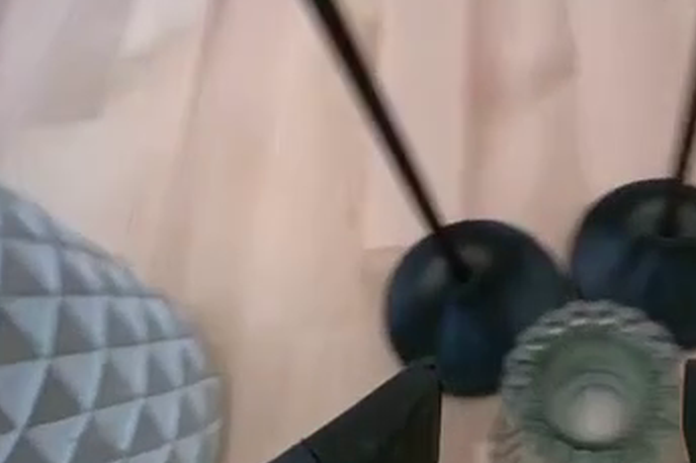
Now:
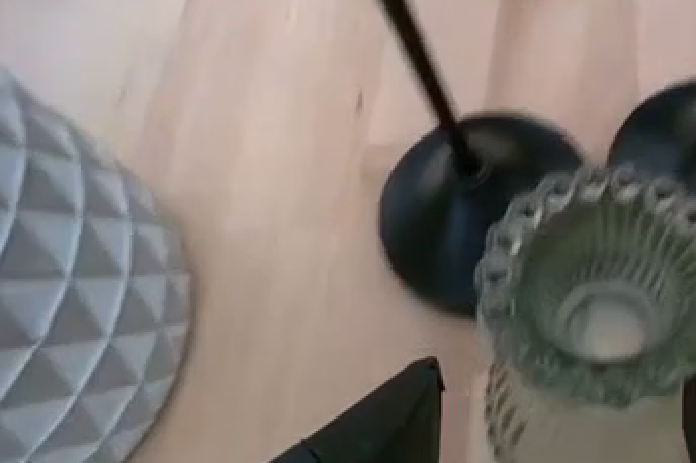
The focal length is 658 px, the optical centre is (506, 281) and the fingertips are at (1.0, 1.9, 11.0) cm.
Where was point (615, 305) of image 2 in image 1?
[599, 393]
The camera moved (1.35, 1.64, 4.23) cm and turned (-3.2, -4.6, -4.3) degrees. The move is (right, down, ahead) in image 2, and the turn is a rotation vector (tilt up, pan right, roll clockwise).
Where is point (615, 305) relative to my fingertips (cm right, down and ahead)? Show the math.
Match in image 1: (599, 393)
Lens distortion: small
With the camera's turn undone = (599, 393) rotated by (3.2, 4.6, 4.3) degrees = (645, 365)
Parallax in y = 365 - 305 = 60 px
Pixels from centre = 365 - 281 = 84 px
Depth = (focal length · move down - pixels from centre · move ahead) / parallax = (658 · 1.64 - 84 · 4.23) / 60 = (1079.12 - 355.32) / 60 = 723.8 / 60 = 12.1 cm
Right of the camera = (x - centre x) · depth / focal length = (615 - 506) · 12.1 / 658 = 2.0 cm
Down from the camera = (y - centre y) · depth / focal length = (305 - 281) · 12.1 / 658 = 0.4 cm
From the fingertips = (right, down, depth) - fingertips = (2.0, 0.4, 12.1) - (1.0, 1.9, 11.0) = (1.0, -1.5, 1.1) cm
Between the fingers? no
